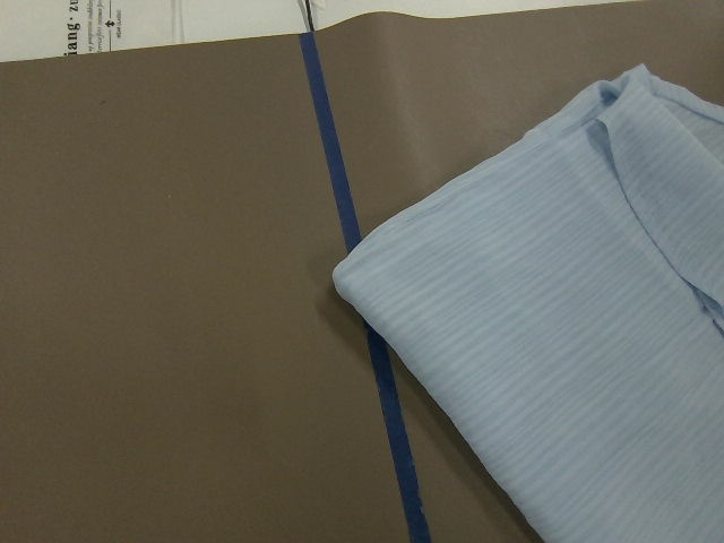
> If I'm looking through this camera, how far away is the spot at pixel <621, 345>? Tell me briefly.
Close to 0.304 m.
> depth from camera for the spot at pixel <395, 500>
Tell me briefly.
Depth: 0.265 m.
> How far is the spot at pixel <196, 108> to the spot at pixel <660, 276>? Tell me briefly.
Roughly 0.305 m in a straight line.
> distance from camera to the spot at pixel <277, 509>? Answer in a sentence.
The camera is 0.259 m from the spot at pixel <277, 509>.
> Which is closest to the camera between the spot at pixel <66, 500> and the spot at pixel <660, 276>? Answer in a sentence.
The spot at pixel <66, 500> is nearer the lens.
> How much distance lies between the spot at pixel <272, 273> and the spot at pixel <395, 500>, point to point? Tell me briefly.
Somewhere around 0.138 m.
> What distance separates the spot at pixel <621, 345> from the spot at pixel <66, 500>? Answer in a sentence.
They're about 0.304 m apart.
